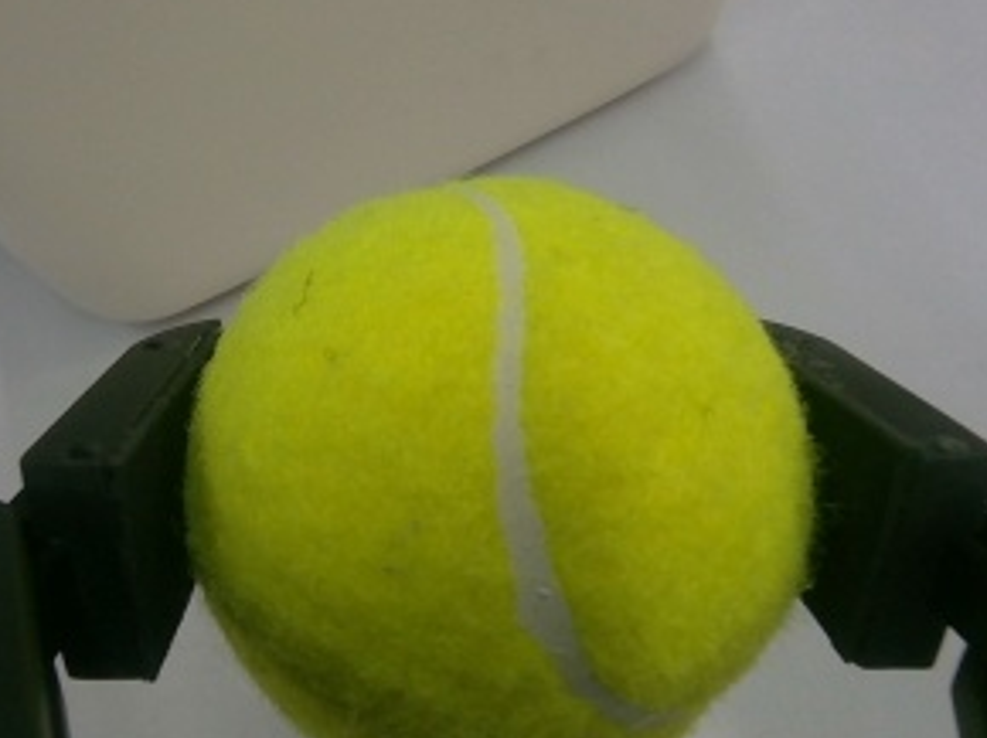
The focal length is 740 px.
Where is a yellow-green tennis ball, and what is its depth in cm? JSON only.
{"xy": [498, 460], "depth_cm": 6.4}
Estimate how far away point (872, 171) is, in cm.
22.9
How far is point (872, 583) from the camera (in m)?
0.075
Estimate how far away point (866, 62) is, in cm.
24.7
